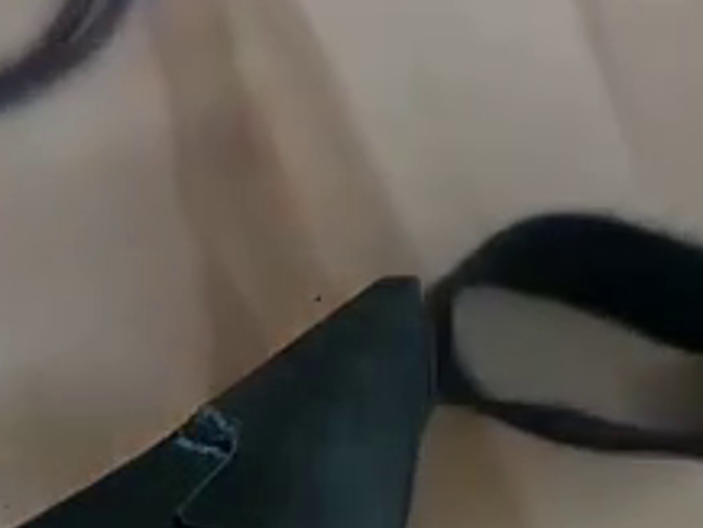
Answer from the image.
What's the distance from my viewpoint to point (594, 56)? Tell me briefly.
The camera sees point (594, 56) at a depth of 137 mm.

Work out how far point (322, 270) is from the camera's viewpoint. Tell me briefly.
Along the camera's viewing axis, point (322, 270) is 134 mm out.

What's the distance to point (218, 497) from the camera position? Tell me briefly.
Point (218, 497) has a depth from the camera of 66 mm.

